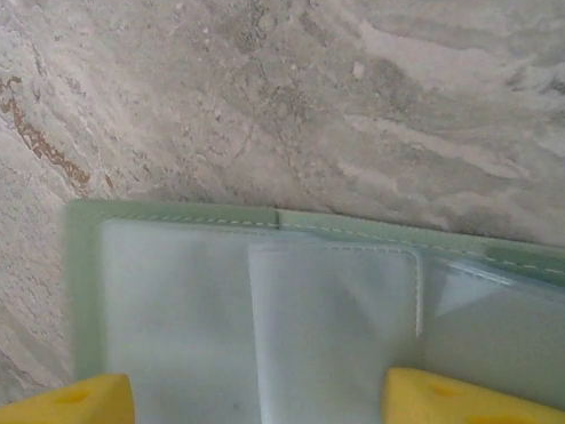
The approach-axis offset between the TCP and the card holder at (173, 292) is 1.6 inches.
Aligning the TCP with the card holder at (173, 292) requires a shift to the left.
